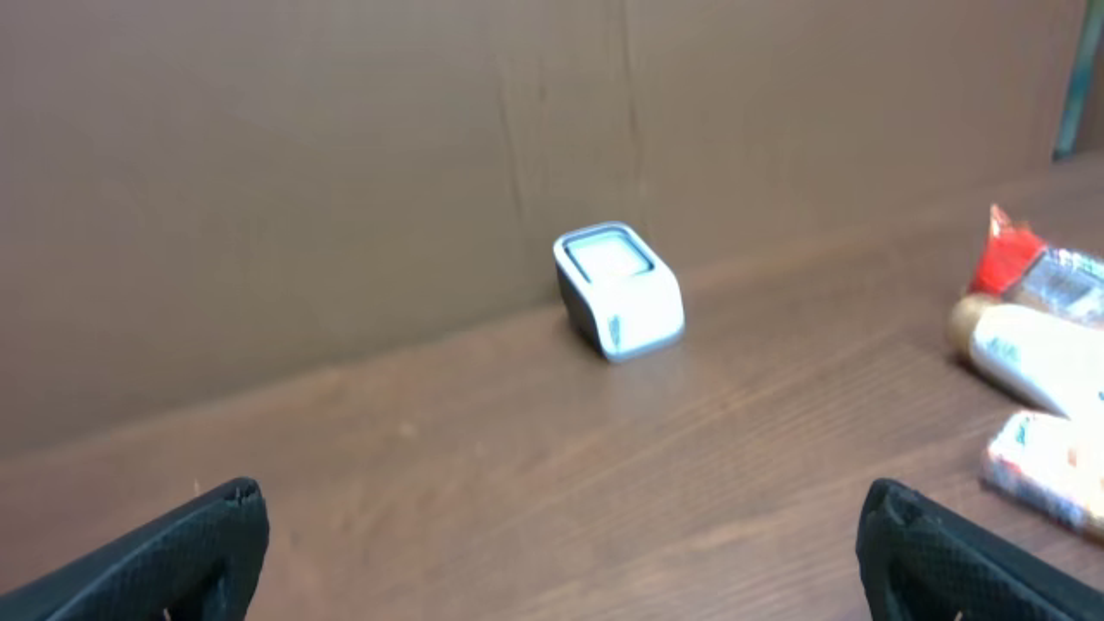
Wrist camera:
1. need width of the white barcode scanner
approx. 10.7 cm
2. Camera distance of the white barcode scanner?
approx. 52.2 cm
